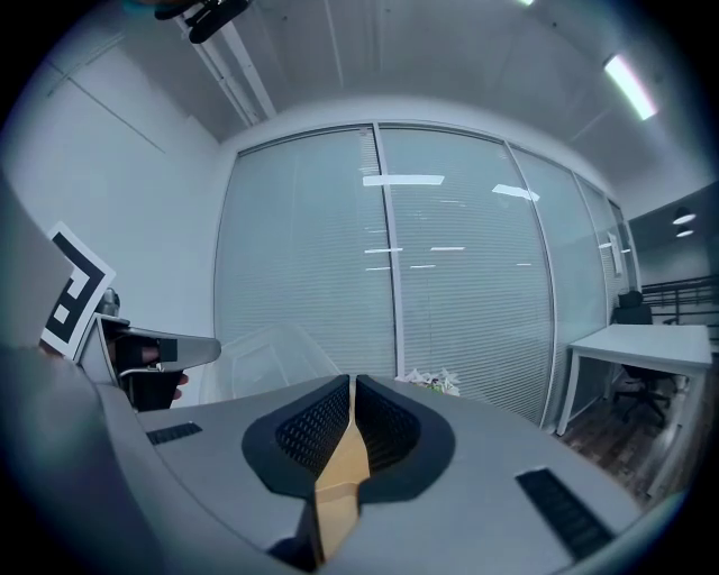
viewer distance to the spot at pixel (300, 212): 876 millimetres
the spot at pixel (287, 291) z distance from camera: 842 millimetres
the spot at pixel (411, 219) camera depth: 843 millimetres
camera-to-spot at pixel (421, 350) distance: 786 millimetres
estimated depth of the spot at pixel (369, 289): 823 millimetres
the spot at pixel (378, 194) distance from viewpoint: 861 millimetres
camera range to the spot at pixel (287, 198): 890 millimetres
